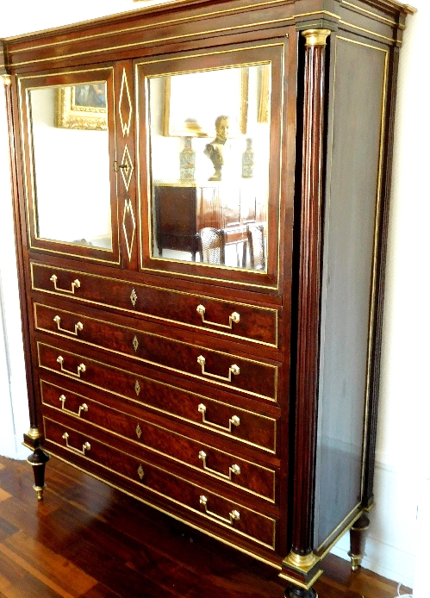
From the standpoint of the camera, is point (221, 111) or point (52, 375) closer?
point (221, 111)

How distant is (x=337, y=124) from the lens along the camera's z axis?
156 cm

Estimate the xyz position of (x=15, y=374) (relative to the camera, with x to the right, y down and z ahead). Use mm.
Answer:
(-970, 366, 2915)

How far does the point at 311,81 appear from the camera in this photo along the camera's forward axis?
146cm

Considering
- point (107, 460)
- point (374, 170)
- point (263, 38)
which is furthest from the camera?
point (107, 460)

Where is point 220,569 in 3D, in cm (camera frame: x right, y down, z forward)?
(2, 98, 218)

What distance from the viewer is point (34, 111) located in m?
2.18

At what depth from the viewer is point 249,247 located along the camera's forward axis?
5.51ft

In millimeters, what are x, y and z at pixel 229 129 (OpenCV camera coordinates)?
(40, -471, 1695)

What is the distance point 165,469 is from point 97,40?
1.40 meters

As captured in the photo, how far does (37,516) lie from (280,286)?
156cm

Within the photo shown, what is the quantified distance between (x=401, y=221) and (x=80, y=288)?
1.11 meters

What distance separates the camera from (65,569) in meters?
2.16

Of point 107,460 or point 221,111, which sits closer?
point 221,111

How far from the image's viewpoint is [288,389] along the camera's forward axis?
167cm

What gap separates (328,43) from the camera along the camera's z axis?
4.86ft

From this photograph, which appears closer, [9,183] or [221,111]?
[221,111]

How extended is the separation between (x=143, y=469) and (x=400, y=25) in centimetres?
163

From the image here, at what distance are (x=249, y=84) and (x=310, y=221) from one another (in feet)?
1.32

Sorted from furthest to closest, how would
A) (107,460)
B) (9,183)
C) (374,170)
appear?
1. (9,183)
2. (107,460)
3. (374,170)

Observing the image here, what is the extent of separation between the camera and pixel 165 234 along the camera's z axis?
1.87 m

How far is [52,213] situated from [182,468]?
1.03 meters

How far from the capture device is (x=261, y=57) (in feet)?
5.04
